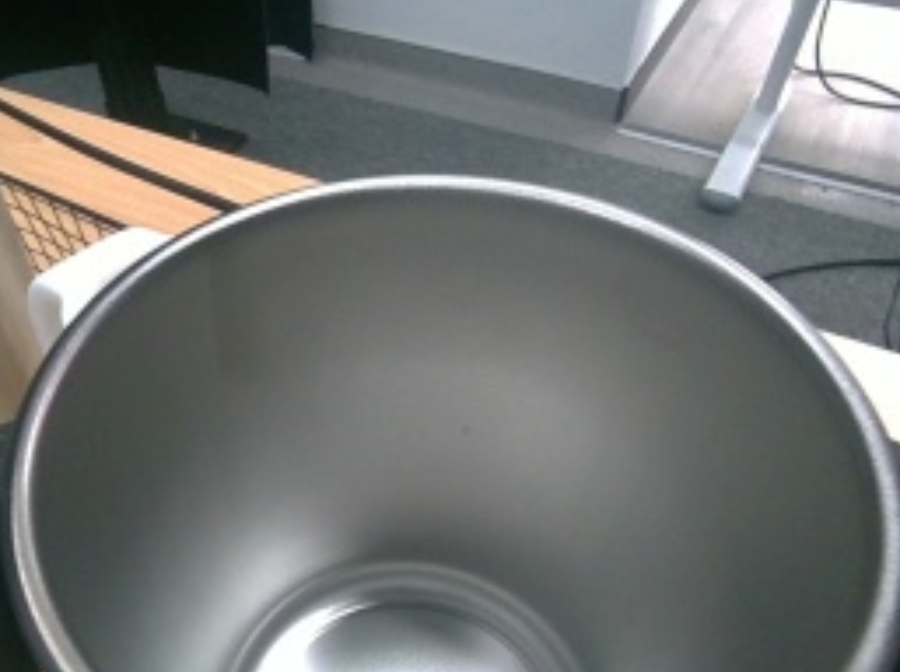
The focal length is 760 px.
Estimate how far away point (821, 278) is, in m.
1.312
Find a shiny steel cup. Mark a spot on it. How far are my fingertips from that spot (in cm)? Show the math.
Where the fingertips would meet: pixel (412, 446), depth: about 11.2 cm
Shiny steel cup: pixel (460, 551), depth: about 11.9 cm
Ahead = object depth - fingertip depth = 11.9 - 11.2 = 0.7 cm
Right of the fingertips: about 0.8 cm
Down from the fingertips: about 1.7 cm
Straight-line distance = sqrt(ahead^2 + right^2 + down^2) = sqrt(0.7^2 + 0.8^2 + 1.7^2) = 2.0 cm
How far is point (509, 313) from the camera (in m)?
0.098
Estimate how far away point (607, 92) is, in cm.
163.4
